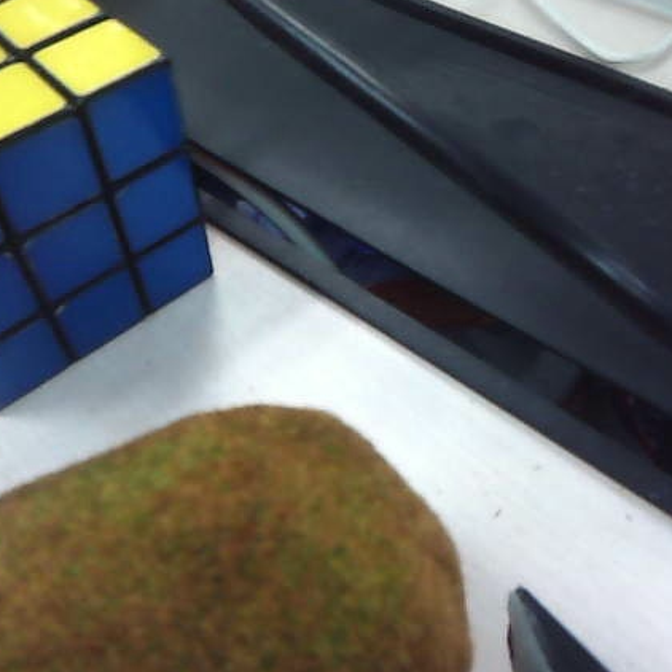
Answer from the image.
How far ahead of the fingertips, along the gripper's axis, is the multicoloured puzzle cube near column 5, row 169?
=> 48 millimetres more.
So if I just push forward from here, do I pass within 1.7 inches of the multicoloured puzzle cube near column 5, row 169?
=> No.
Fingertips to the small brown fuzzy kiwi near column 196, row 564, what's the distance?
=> Around 21 millimetres, I'd say.
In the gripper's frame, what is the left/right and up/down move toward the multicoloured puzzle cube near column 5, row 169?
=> Go 38 millimetres to the left and 41 millimetres up.
